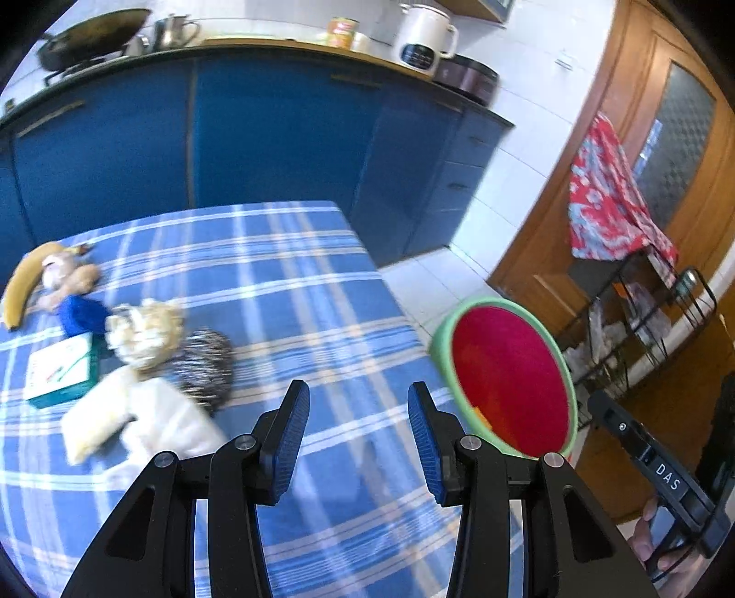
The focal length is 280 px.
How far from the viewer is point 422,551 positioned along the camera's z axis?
0.465 ft

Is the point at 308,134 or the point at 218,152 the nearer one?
the point at 218,152

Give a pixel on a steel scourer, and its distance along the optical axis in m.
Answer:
(205, 364), 0.164 m

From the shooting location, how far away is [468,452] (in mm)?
71

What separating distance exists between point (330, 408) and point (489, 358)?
0.33 meters

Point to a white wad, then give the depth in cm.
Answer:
(138, 414), 12.1 cm

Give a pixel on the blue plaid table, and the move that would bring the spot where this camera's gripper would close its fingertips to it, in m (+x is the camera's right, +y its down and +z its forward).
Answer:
[299,285], offset (-0.061, -0.063, 0.146)

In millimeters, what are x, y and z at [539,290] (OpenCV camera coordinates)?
(862, -115, 1178)

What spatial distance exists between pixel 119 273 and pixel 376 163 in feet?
2.38

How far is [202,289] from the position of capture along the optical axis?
24.3 cm

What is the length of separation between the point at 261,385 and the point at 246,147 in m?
0.52

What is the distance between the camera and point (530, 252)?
114.3 cm

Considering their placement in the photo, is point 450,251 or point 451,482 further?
point 450,251

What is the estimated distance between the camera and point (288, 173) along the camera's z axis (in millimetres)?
601

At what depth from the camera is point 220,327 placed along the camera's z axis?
224 millimetres

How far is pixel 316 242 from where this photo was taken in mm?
333

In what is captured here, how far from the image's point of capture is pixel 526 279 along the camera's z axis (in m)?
1.21

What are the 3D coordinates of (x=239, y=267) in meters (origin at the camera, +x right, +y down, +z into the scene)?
(-0.127, -0.048, 0.273)

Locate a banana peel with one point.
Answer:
(19, 285)

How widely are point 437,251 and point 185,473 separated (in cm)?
150.6
